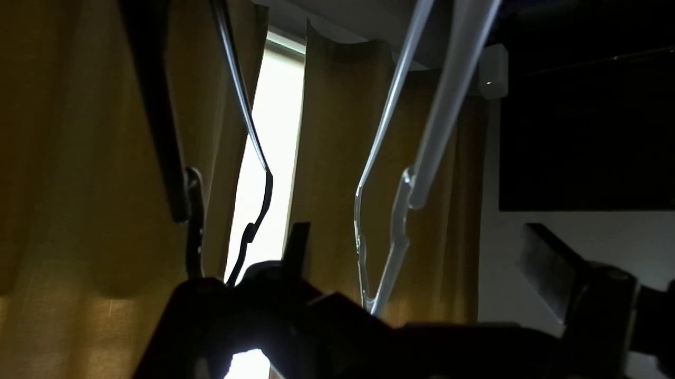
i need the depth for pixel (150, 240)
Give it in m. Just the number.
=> 1.031
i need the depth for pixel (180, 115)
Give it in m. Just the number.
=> 1.085
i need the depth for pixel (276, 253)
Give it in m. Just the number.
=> 1.242
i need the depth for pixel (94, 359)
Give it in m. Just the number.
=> 0.940
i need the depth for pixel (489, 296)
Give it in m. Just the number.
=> 1.656
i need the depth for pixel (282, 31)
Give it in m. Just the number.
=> 1.322
